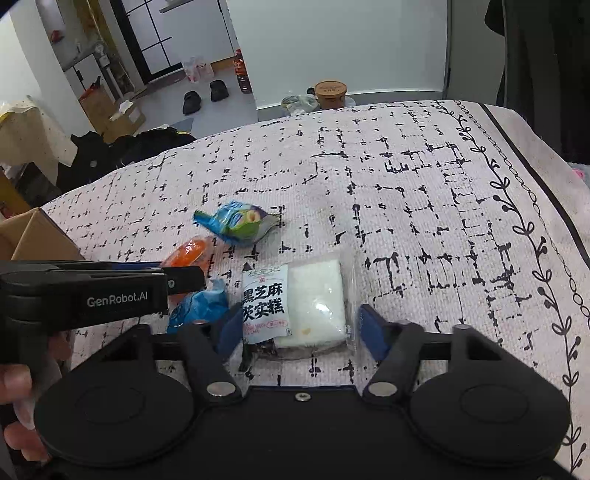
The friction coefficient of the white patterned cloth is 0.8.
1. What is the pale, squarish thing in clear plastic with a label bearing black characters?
A packaged white snack, probably a small cake
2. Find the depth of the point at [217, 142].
30.7 cm
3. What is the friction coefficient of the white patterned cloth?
0.8
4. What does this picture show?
A black gripper reaches over a bed or couch covered in a white patterned cloth, with a clear-wrapped white item and a few small colourful wrapped packets between its jaws and just beyond, and a room with a doorway behind.
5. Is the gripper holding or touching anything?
The clear-wrapped white item sits between its open jaws, but it doesn't look firmly gripped.
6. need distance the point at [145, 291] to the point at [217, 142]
24.8 cm
